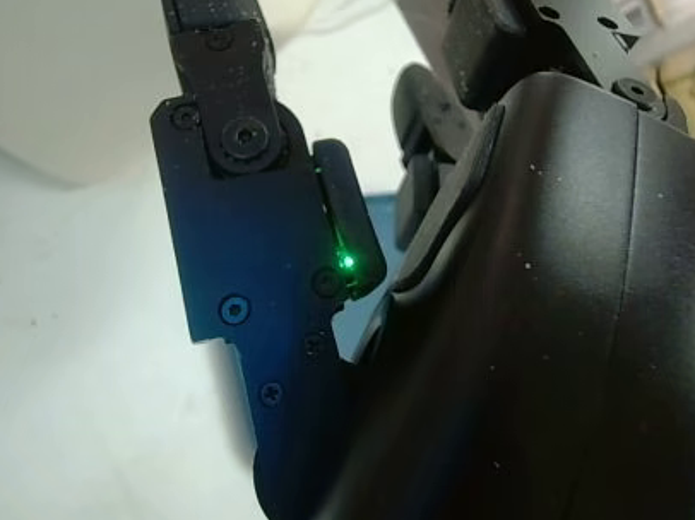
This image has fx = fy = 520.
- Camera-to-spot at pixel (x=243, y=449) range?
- ~305mm
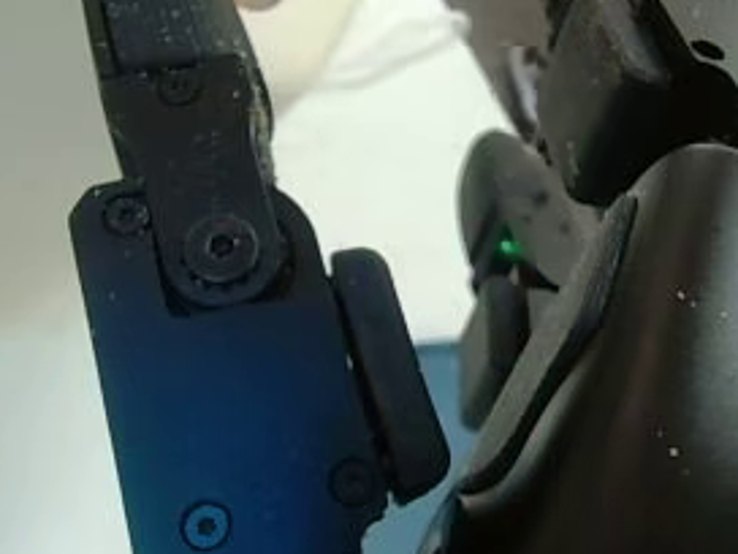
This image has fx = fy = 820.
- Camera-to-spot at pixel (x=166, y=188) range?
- ~82mm
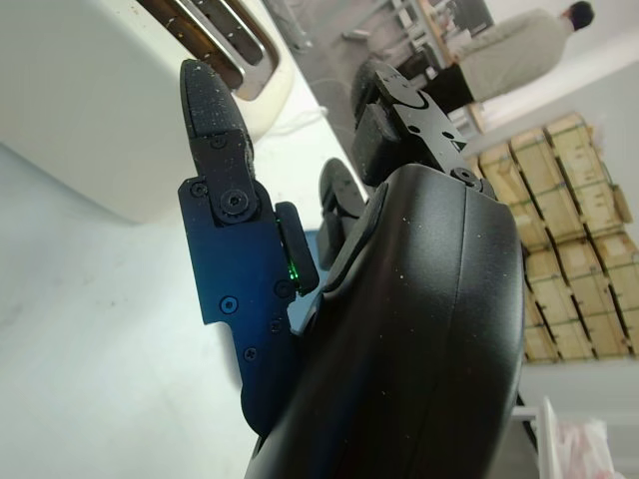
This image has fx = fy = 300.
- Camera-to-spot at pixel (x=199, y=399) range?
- ~256mm
